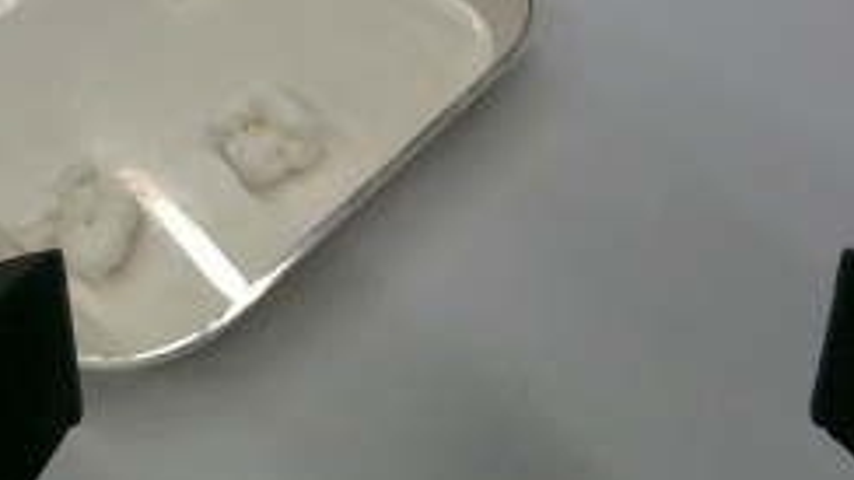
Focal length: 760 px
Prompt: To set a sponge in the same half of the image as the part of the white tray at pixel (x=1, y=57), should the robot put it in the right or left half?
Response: left

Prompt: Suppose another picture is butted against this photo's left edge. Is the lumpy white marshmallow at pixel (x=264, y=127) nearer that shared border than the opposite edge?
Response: yes

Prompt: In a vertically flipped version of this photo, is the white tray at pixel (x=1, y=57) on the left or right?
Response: left

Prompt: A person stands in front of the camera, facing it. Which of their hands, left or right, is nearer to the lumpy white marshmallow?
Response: right

